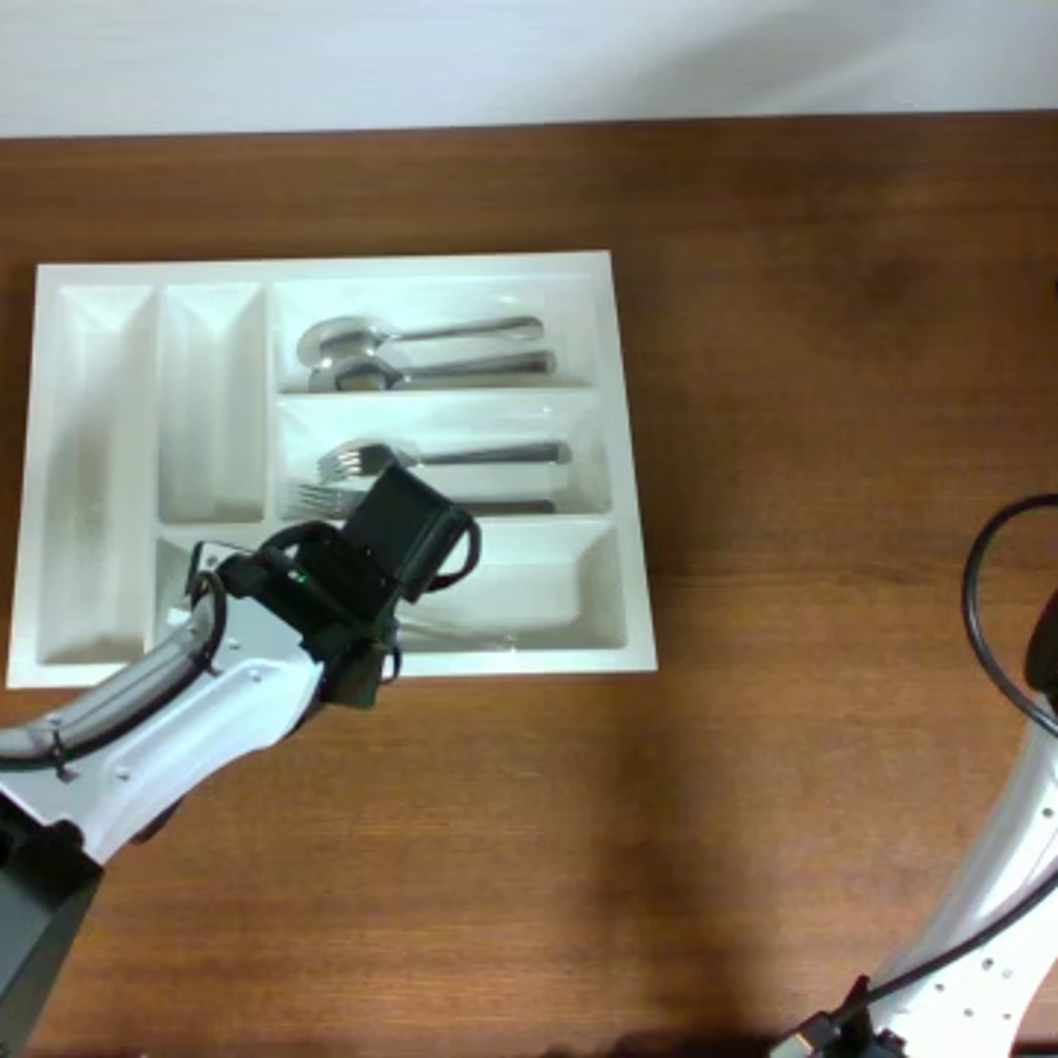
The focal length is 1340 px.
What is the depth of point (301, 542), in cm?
80.5
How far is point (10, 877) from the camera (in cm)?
44.0
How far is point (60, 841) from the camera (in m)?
0.454
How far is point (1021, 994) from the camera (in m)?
0.653
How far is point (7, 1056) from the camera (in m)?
0.478
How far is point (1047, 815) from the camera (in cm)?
62.4
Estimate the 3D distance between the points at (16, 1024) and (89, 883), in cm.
6.3
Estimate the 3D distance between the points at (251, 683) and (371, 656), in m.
0.092
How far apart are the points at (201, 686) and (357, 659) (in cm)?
10.3
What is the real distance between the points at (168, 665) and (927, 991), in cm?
41.6
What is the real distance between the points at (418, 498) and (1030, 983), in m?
0.379
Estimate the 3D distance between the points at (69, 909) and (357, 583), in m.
0.280
